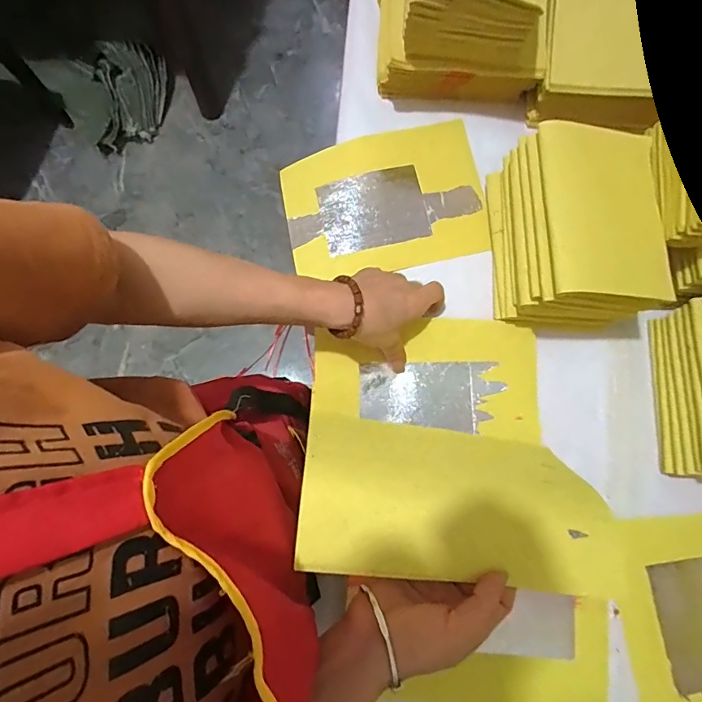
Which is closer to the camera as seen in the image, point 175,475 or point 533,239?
point 175,475

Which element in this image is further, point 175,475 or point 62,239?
point 62,239

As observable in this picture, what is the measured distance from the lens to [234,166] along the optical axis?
4.963ft

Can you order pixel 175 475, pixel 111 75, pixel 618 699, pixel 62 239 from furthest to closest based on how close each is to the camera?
pixel 111 75
pixel 618 699
pixel 62 239
pixel 175 475

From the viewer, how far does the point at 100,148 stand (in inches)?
58.93

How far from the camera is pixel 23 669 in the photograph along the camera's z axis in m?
0.15

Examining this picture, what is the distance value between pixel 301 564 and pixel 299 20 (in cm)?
190.6

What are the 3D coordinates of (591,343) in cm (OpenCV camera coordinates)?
(25.2, -0.8, 47.8)

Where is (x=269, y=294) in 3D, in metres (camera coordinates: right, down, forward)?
(-0.066, -0.045, 0.368)

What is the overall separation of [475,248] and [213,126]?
136.9cm

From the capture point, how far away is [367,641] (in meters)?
0.28

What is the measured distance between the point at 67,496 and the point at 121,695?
7.9cm

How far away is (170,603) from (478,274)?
16.75 inches

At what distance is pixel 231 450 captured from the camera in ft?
0.90

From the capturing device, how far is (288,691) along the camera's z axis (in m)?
0.21

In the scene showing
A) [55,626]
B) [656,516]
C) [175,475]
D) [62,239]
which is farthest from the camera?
[656,516]

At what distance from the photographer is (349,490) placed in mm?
325

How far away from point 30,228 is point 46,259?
0.052 ft

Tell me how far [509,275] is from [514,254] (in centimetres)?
2.2

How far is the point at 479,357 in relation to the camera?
470 mm

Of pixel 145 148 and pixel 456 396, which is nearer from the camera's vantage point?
pixel 456 396

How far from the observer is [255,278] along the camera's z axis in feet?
1.21

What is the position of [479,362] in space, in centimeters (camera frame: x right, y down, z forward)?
(13.2, 1.2, 47.1)
